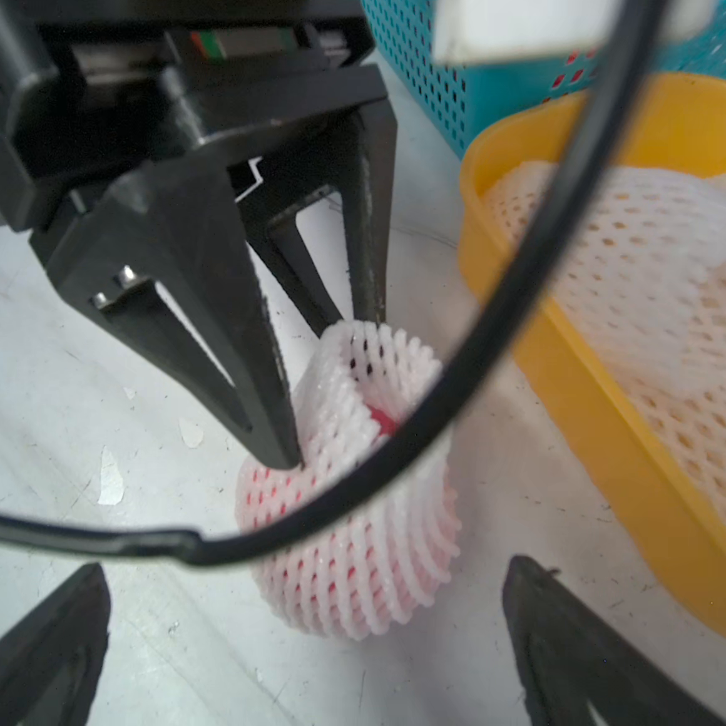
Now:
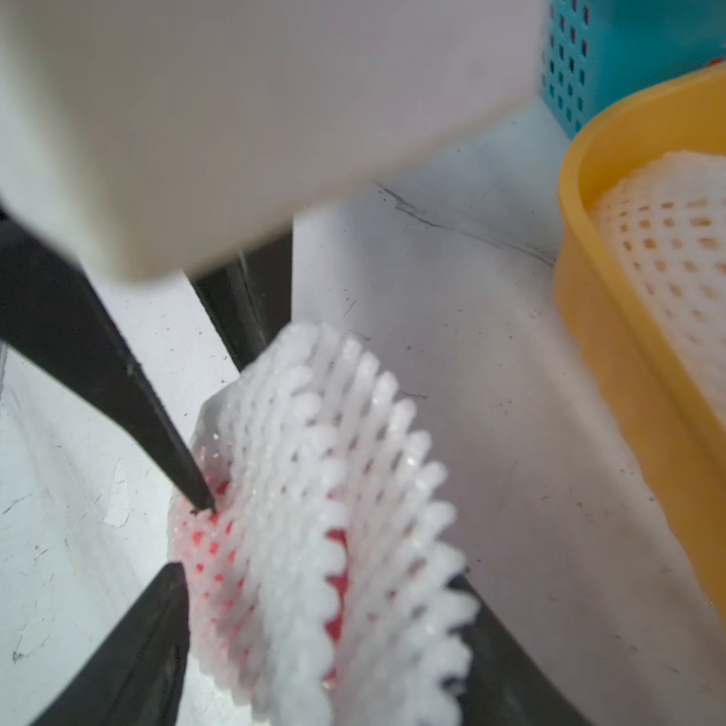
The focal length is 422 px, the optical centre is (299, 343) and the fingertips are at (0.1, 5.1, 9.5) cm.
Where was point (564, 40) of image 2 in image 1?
[448, 78]
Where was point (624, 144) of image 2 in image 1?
[498, 154]
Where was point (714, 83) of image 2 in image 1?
[550, 114]
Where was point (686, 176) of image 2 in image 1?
[538, 176]
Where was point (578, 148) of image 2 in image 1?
[471, 154]
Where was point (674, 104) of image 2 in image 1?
[527, 128]
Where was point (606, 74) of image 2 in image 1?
[479, 105]
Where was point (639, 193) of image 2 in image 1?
[510, 188]
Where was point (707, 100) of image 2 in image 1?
[545, 125]
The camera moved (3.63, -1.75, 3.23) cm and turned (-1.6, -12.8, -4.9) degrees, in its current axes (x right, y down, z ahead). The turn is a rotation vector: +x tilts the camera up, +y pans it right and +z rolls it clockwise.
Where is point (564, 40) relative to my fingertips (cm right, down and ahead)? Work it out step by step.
Same point in image 1: (448, 78)
Lens distortion: small, but non-square pixels can throw off triangulation
Estimated depth: about 19.5 cm
Right of the camera: about 12.3 cm
Down from the camera: about -13.1 cm
From the fingertips = (right, down, depth) - fingertips = (12.3, -13.1, 19.5) - (0.1, 5.1, 9.5) = (12.2, -18.2, 10.0) cm
Would closing now pinch that exact spot? no
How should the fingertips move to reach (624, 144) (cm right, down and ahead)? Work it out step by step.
Same point in image 1: (498, 154)
Lens distortion: small, but non-square pixels can throw off triangulation
Estimated depth: about 16.2 cm
Right of the camera: about 12.5 cm
Down from the camera: about -7.1 cm
From the fingertips = (right, down, depth) - fingertips = (12.5, -7.1, 16.2) - (0.1, 5.1, 9.5) = (12.4, -12.2, 6.7) cm
Would closing now pinch that exact spot? no
